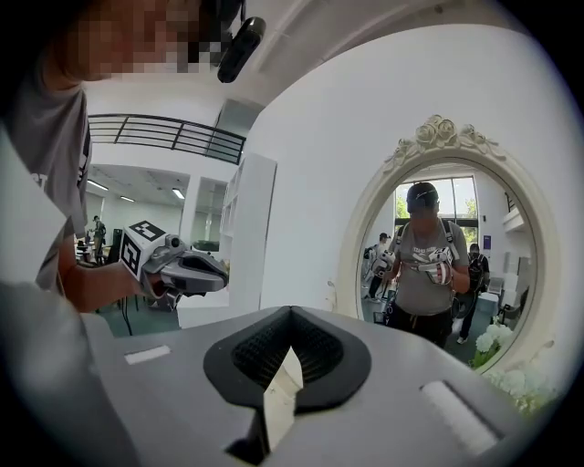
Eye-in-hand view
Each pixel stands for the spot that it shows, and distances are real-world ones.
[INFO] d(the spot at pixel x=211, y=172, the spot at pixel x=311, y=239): 3.03 meters
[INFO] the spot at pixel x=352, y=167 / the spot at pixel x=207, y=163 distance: 3.22 meters
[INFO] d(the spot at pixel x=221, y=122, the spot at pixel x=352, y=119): 4.30 meters
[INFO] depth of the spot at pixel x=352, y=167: 0.45 meters
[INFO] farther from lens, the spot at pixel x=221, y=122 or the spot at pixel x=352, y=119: the spot at pixel x=221, y=122
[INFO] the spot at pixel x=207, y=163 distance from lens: 2.53 meters
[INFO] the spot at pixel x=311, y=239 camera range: 0.60 meters
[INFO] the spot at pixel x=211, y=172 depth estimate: 2.58 meters
